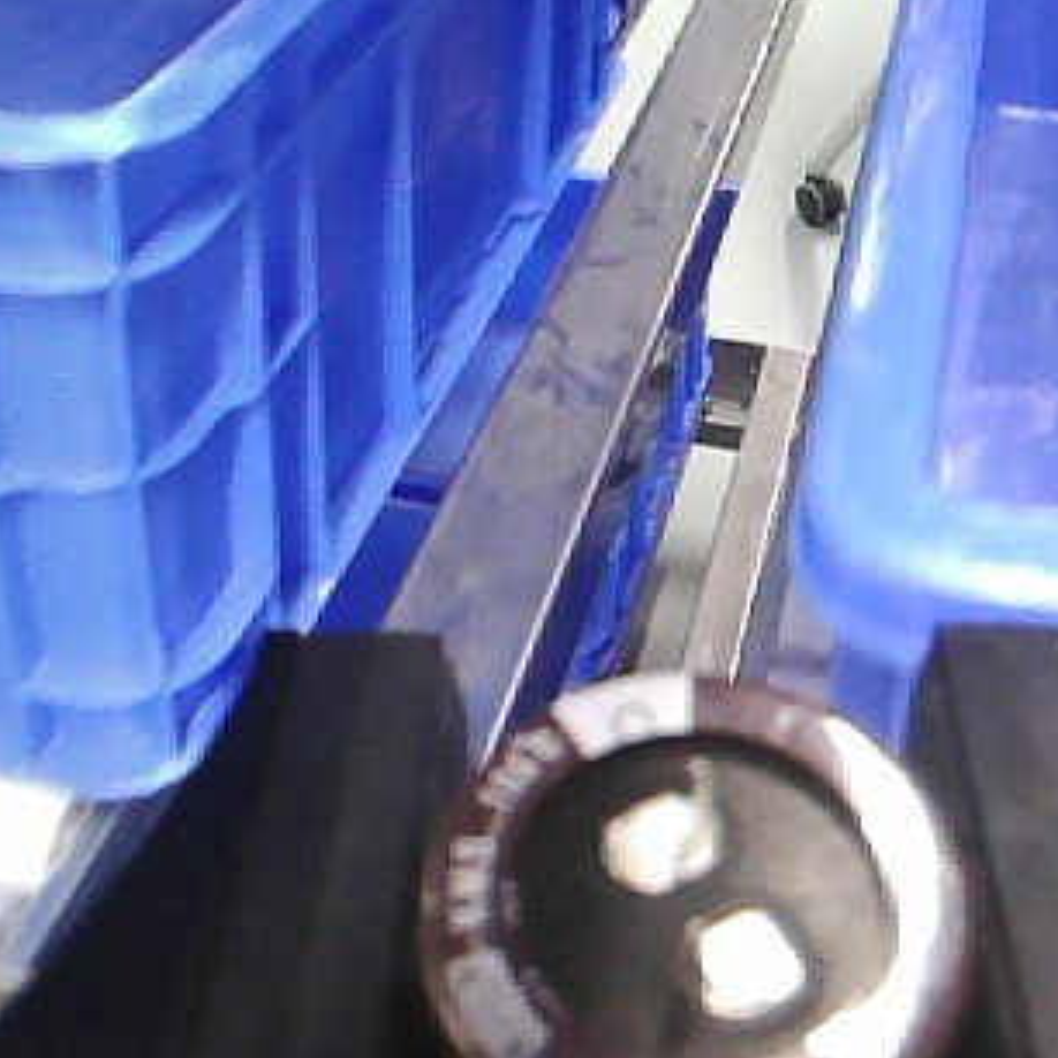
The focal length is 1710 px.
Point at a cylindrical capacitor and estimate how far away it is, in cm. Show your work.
Pixel: (696, 907)
Opposite edges: (423, 924), (966, 924)
Span in the image = 966 − 423 = 543 px
Real span ≈ 2.7 cm
Depth = focal length × real span ÷ span in the image = 1710 × 2.7 ÷ 543 = 8.5 cm
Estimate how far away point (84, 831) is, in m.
0.392
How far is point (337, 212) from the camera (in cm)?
40.0
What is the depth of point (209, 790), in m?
0.094
